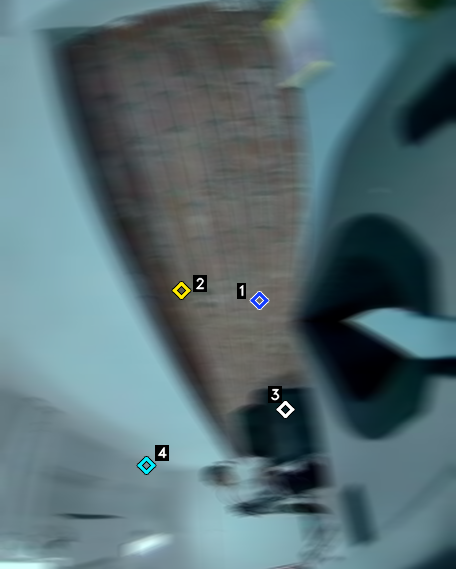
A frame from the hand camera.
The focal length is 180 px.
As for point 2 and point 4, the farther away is point 4.
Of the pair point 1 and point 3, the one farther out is point 3.
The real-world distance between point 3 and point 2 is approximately 100.7cm.
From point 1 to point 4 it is 407.9cm.
